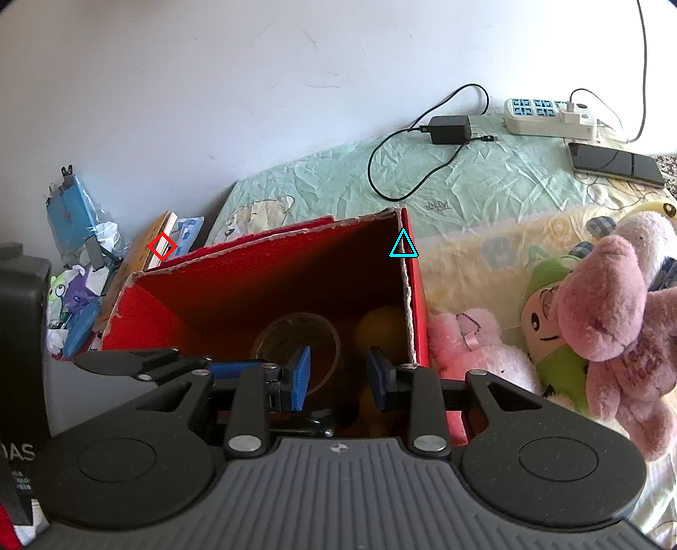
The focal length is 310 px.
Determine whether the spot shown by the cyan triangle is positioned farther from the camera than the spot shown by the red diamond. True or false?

False

